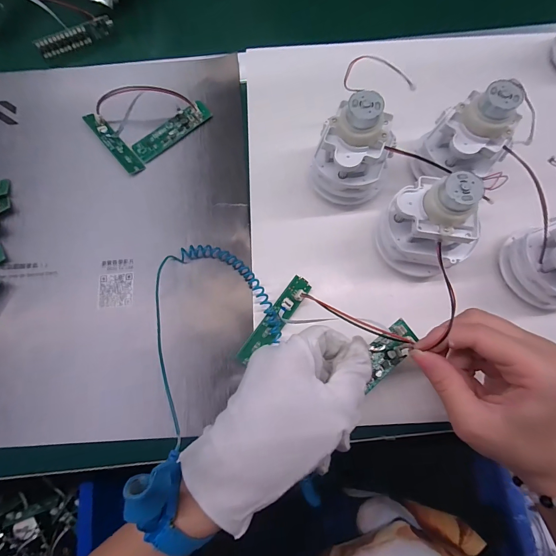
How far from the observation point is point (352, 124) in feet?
0.709

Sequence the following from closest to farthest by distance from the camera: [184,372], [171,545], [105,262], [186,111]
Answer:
[171,545] → [184,372] → [105,262] → [186,111]

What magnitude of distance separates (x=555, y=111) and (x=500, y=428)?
0.342 m

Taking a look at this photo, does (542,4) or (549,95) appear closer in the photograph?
(549,95)

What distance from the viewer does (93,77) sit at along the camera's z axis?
33.1 centimetres

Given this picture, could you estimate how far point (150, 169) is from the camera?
0.295 meters

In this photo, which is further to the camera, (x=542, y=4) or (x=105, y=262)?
(x=542, y=4)

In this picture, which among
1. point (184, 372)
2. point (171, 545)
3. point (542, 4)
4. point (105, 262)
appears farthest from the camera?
point (542, 4)

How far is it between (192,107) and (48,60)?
0.194 m

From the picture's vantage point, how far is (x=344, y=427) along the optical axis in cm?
16.2

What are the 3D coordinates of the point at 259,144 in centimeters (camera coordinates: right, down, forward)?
(-1.8, -13.1, 30.2)

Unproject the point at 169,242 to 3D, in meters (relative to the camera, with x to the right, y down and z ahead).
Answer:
(-0.097, -0.032, 0.274)

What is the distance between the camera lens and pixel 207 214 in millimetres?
282

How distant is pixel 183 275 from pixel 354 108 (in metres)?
0.185

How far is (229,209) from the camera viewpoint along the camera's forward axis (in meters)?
0.282

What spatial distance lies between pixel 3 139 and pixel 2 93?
0.060 meters

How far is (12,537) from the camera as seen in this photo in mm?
472

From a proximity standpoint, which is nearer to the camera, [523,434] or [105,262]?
[523,434]

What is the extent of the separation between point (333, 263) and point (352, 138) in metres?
0.102

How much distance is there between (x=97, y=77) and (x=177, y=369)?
0.322 m

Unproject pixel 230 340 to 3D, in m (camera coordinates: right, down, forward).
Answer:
(-0.039, 0.051, 0.252)

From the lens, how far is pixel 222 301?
0.852 feet

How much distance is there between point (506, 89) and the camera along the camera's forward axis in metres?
0.209
